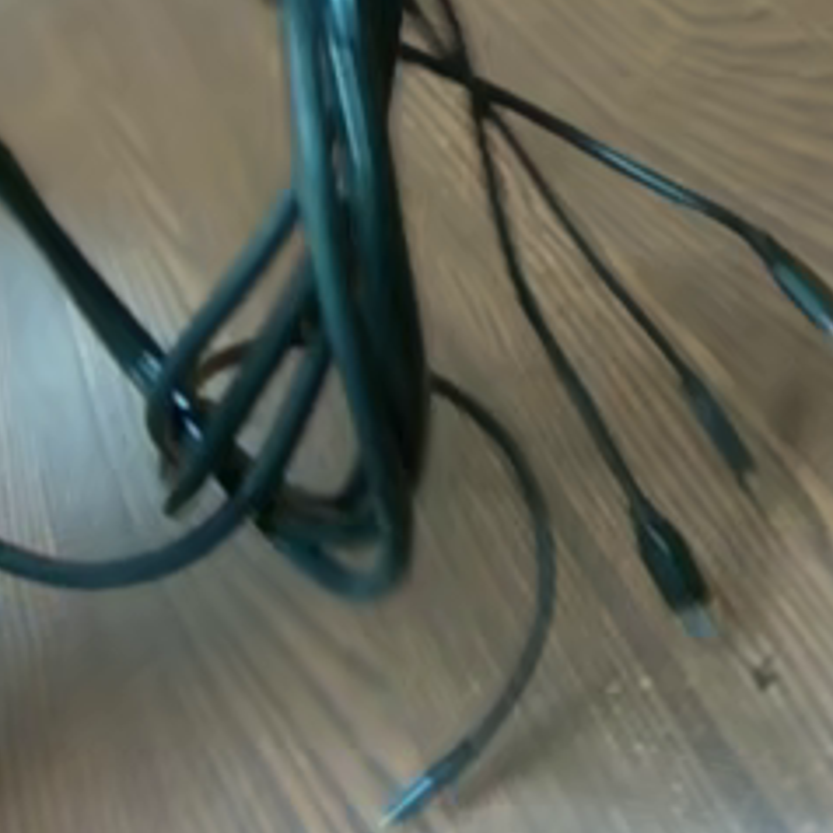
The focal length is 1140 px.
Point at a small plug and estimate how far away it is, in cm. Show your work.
Location: (673, 572)
Endpoints: (642, 505), (706, 634)
Apparent size = √((706 − 642)² + (634 − 505)²) = 144 px
True size ≈ 4.7 cm
Distance from the camera = focal length × true size / apparent size = 1140 × 4.7 / 144 = 37.2 cm
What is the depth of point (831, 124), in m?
0.443
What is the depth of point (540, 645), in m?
0.387
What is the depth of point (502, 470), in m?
0.431
